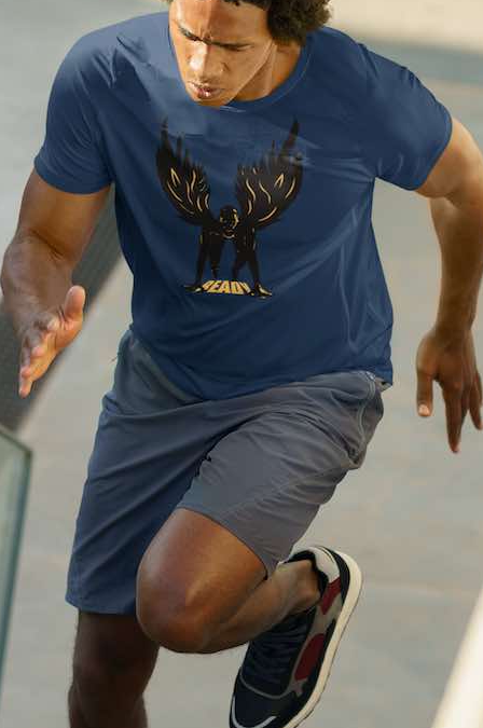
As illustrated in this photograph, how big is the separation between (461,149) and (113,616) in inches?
39.7

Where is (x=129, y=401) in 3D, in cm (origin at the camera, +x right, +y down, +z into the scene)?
(-20, 7, 587)

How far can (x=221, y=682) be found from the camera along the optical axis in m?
8.92

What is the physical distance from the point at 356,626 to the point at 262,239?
3.89 metres

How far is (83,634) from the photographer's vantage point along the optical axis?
5.83 m

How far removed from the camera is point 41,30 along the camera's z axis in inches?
528

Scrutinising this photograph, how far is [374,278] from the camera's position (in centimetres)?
588

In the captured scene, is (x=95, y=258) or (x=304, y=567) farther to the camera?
(x=95, y=258)

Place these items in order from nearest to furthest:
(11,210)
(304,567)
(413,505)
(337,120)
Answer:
(337,120) < (304,567) < (413,505) < (11,210)

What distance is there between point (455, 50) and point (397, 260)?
2103 millimetres

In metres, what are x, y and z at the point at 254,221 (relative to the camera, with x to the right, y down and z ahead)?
(0.02, -0.22, 5.28)

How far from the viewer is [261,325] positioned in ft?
18.2

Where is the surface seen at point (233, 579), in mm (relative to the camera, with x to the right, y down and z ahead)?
(-13, 343, 5316)

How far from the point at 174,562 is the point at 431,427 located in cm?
507

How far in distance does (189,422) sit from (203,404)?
43 millimetres

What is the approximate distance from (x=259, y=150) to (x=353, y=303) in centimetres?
58

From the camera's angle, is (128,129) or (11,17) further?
(11,17)

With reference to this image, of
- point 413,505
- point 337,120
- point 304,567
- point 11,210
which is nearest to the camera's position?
point 337,120

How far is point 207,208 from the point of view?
5.27 metres

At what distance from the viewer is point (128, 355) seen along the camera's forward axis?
5948mm

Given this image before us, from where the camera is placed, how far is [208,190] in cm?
524

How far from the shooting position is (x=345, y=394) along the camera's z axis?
18.8ft

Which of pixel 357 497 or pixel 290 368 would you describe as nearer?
pixel 290 368
